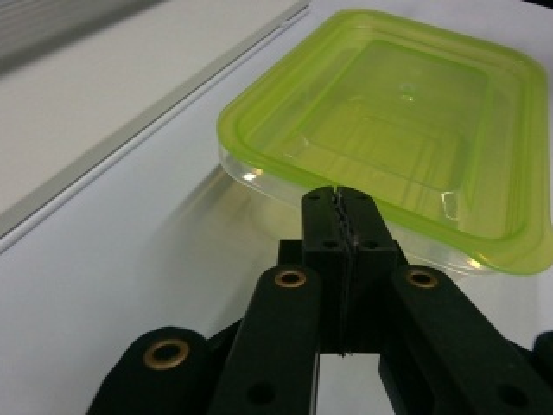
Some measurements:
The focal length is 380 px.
Find the depth of the container at (400, 130). [cm] Leave out the unit. 20.9
Find the depth of the spot at pixel (19, 83). [cm] Leave out the unit. 19.9
Find the depth of the spot at pixel (109, 123). [cm] Leave out the unit. 18.4
Find the depth of the spot at pixel (356, 163). [cm] Leave out the unit. 19.2
Find the depth of the spot at pixel (301, 121). [cm] Leave out the unit. 20.2
Find the depth of the spot at pixel (6, 376). [cm] Leave out the unit. 11.9
What is the direct line distance between the spot at pixel (301, 121) and the container at (400, 130) in cm? Leave out the unit. 5.7
Between the spot at pixel (284, 234) and the spot at pixel (130, 70), which is further from where the shot was taken? spot at pixel (130, 70)
